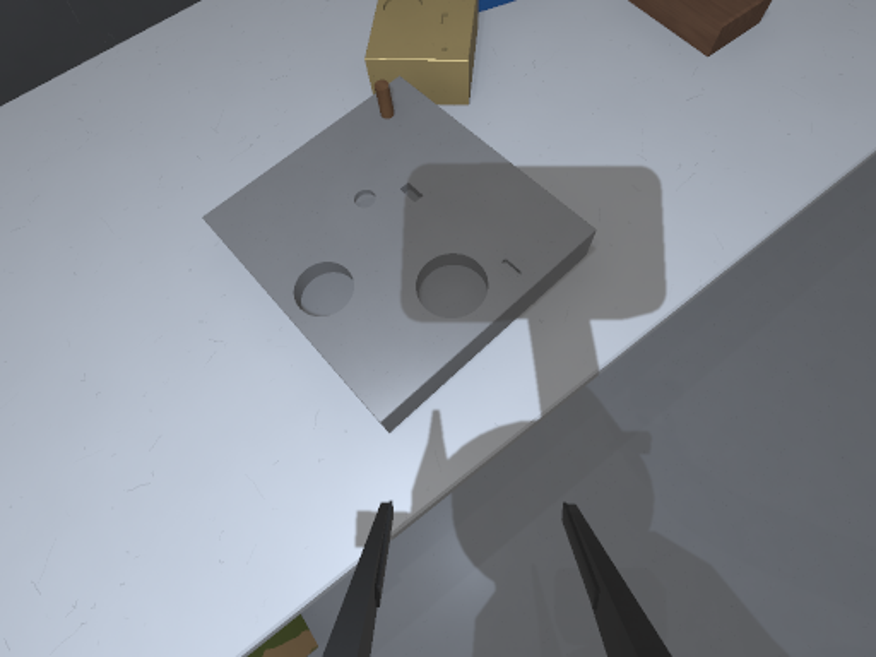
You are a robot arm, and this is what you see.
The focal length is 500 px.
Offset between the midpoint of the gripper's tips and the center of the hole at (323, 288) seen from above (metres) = 0.178
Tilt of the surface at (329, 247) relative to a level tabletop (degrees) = 0
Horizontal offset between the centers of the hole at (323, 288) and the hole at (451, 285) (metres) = 0.088
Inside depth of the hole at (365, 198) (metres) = 0.005
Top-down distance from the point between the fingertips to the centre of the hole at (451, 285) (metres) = 0.147
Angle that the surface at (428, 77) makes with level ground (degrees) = 90
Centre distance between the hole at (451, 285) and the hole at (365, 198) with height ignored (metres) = 0.097
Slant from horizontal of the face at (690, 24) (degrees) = 90
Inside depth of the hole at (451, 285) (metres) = 0.016
